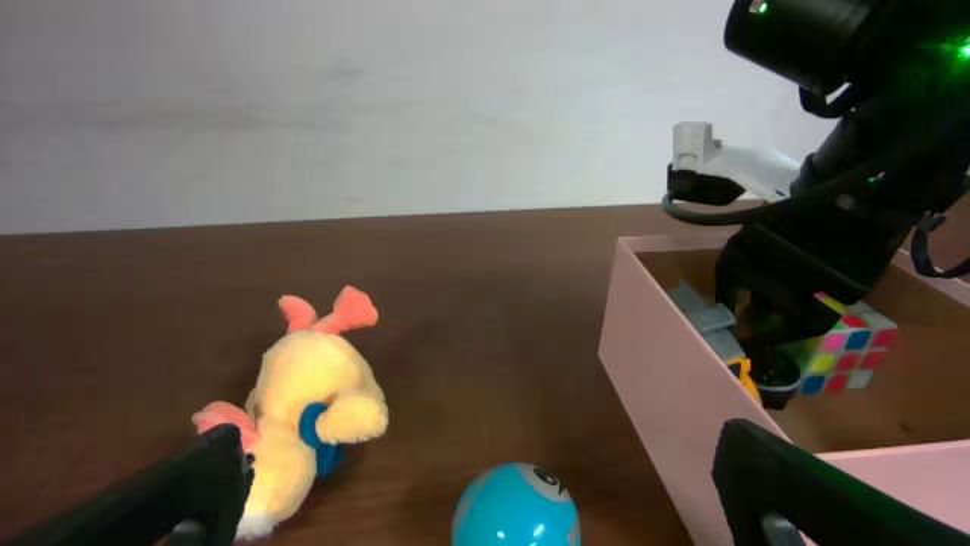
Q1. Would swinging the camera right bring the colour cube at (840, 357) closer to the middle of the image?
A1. yes

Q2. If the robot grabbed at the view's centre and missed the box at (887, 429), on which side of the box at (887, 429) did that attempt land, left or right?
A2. left

